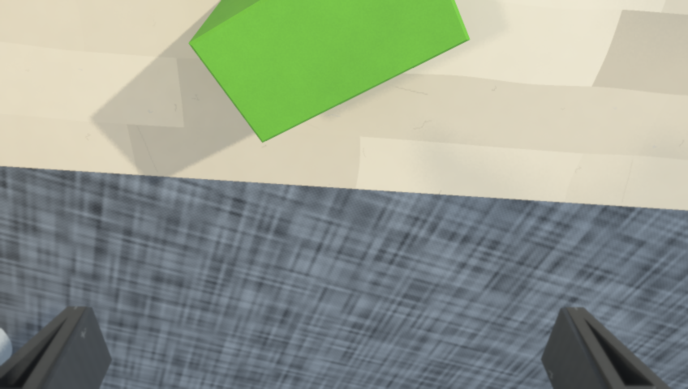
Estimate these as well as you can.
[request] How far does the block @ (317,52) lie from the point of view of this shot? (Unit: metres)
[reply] About 0.187m.
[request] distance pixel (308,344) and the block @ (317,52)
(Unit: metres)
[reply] About 0.278m.
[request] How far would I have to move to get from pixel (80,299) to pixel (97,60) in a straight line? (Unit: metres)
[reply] About 0.200m.
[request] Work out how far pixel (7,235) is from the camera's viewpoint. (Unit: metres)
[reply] About 0.333m.
